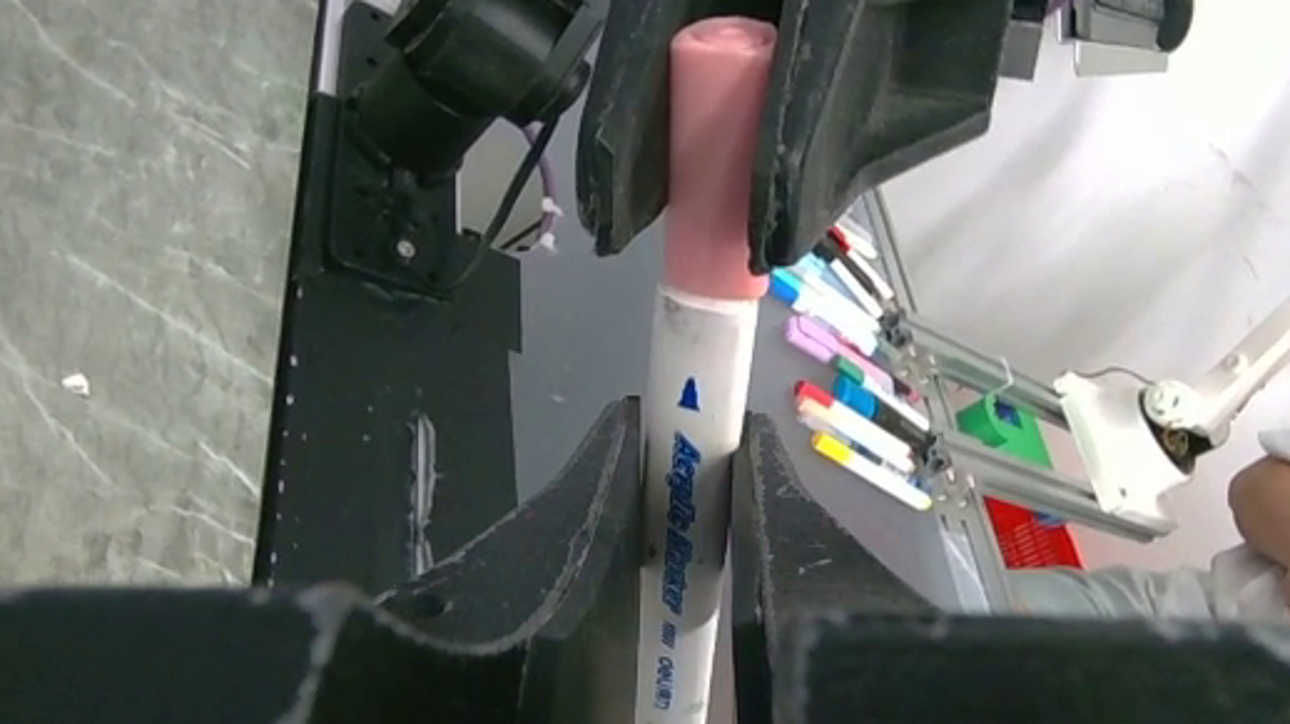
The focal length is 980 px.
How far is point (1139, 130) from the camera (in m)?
1.278
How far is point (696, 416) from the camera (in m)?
0.123
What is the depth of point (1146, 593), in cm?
103.7
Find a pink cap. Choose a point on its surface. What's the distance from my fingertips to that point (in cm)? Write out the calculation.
Where the fingertips would meet: pixel (697, 428), depth ≈ 14.9 cm
Pink cap: pixel (720, 58), depth ≈ 9.5 cm
Ahead = object depth - fingertip depth = 9.5 - 14.9 = -5.4 cm
Right of the fingertips ≈ 0.4 cm
Down from the fingertips ≈ -4.2 cm
Total distance = √(ahead² + right² + down²) = √((-5.4)² + 0.4² + (-4.2)²) = 6.9 cm
